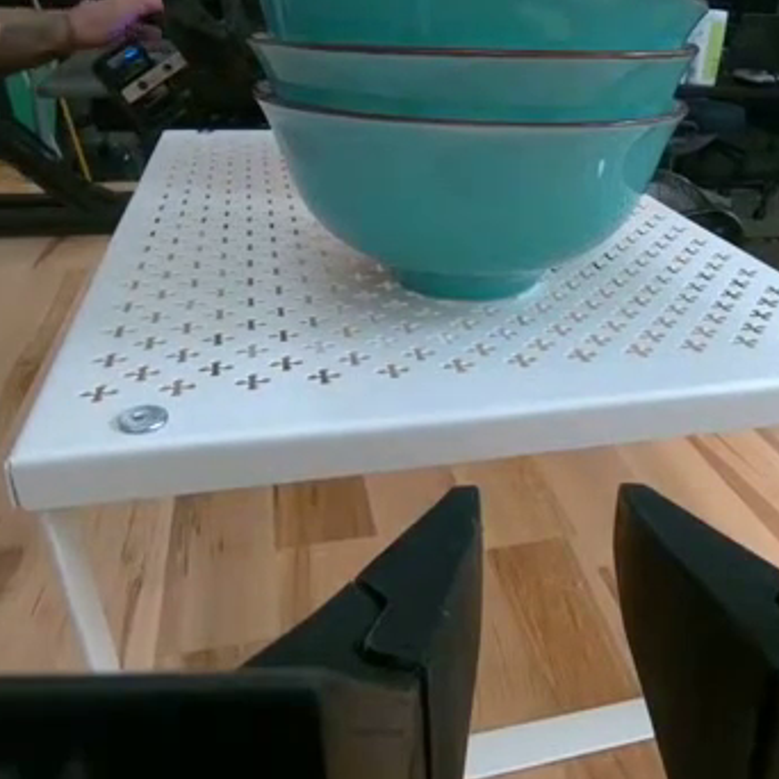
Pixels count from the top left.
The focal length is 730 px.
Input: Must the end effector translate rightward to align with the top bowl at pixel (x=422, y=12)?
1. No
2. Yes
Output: 1. No
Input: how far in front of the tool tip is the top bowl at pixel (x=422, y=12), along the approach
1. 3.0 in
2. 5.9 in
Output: 1. 3.0 in
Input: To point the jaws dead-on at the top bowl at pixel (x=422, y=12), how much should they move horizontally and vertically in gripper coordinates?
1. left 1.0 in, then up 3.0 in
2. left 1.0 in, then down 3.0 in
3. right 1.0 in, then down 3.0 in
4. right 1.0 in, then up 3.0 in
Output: 1. left 1.0 in, then up 3.0 in
